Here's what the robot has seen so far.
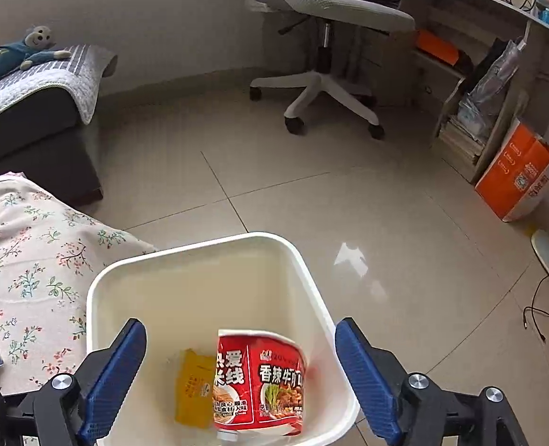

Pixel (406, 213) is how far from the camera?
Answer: 76.6 centimetres
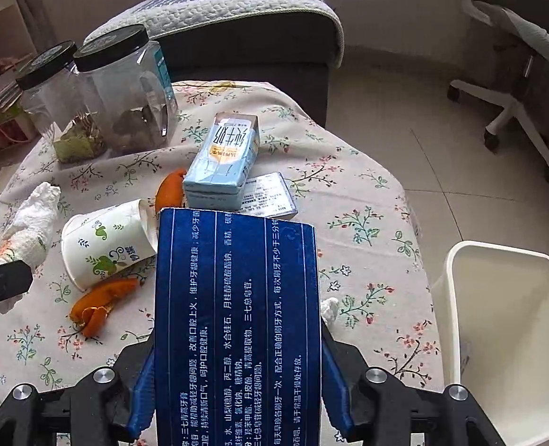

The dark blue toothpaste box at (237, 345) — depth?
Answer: 8.4 centimetres
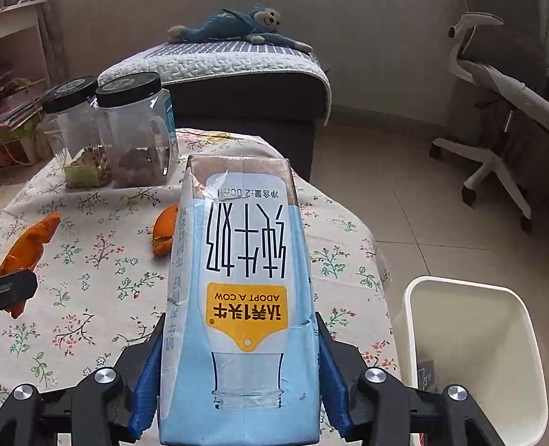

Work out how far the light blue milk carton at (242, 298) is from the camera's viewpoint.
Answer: 9.1 centimetres
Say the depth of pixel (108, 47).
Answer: 99.4 centimetres
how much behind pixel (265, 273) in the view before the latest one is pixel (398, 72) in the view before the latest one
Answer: 100.4 centimetres
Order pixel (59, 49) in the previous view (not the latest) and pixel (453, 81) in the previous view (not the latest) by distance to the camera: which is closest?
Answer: pixel (59, 49) in the previous view (not the latest)
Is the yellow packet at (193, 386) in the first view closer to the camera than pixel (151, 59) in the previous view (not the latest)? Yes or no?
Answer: no
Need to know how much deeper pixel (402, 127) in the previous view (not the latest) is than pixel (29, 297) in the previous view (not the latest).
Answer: 61.0 centimetres
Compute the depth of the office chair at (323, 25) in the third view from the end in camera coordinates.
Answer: 94.2 centimetres
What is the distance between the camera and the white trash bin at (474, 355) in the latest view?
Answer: 34.9 centimetres
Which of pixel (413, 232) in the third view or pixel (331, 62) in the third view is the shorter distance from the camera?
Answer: pixel (413, 232) in the third view
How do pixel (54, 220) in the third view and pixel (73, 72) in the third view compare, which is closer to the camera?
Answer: pixel (54, 220) in the third view
